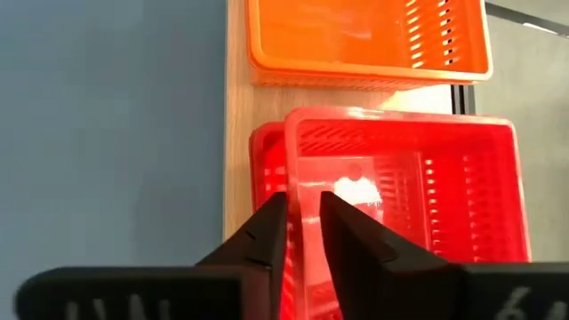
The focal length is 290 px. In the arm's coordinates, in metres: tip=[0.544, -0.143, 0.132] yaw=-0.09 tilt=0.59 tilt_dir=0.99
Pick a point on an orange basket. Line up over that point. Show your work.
Orange basket: pixel (372, 44)
Spot straight below the gripper: (248, 205)
Error right in the picture ≈ 0.083 m
Error up in the picture ≈ 0.122 m
Picture right, in the arm's axes = (cos(yaw), sin(yaw)) = (cos(-0.09), sin(-0.09)) = (0.996, -0.090)
Picture up, in the arm's axes = (-sin(yaw), cos(yaw)) = (0.090, 0.996)
Move = error right * picture right + error up * picture up = 0.083 * (0.996, -0.090) + 0.122 * (0.090, 0.996) = (0.094, 0.114) m
Target = tip + move = (0.544, -0.143) + (0.094, 0.114) = (0.638, -0.029) m
Length of the move = sqrt(0.094^2 + 0.114^2) = 0.148 m
Lined up before the move (within 0.02 m)? 0.148 >= 0.02, so no
